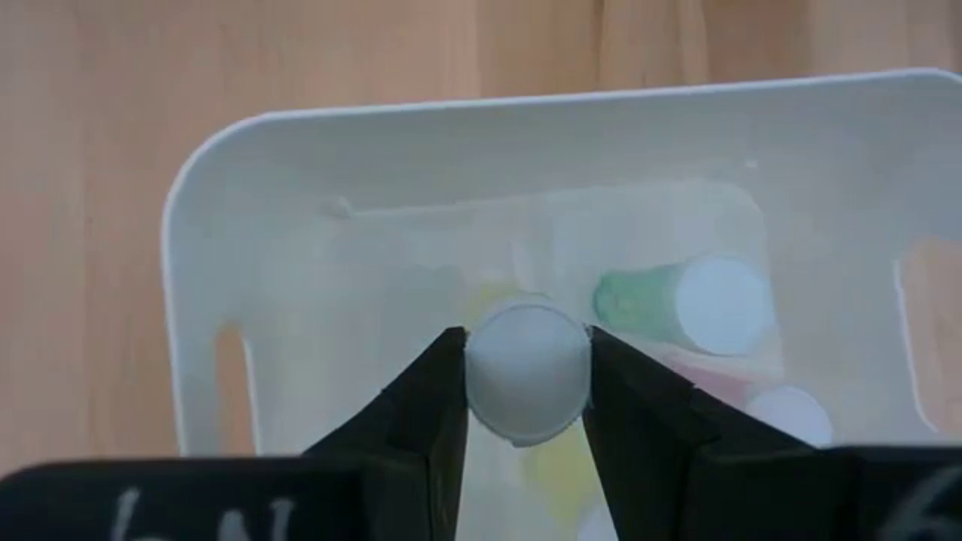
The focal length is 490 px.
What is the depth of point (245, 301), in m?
0.16
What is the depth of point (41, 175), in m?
0.16
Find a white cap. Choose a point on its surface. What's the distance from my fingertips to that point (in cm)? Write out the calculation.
Where the fingertips would meet: pixel (525, 350), depth ≈ 10.9 cm
White cap: pixel (723, 292), depth ≈ 12.4 cm
Forward = object depth − fingertip depth = 12.4 − 10.9 = 1.5 cm
Right of the fingertips ≈ 5.2 cm
Down from the fingertips ≈ -1.2 cm
Total distance = √(forward² + right² + down²) = √(1.5² + 5.2² + (-1.2)²) = 5.5 cm
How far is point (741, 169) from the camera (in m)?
0.19
